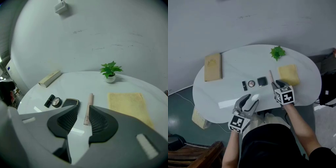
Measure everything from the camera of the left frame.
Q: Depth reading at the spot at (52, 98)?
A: Approximately 24.0 centimetres.
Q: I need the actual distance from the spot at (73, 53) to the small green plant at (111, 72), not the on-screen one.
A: Approximately 33.1 centimetres.
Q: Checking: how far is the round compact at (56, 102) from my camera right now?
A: Approximately 20.6 centimetres.
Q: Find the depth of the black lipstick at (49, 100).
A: Approximately 22.1 centimetres.
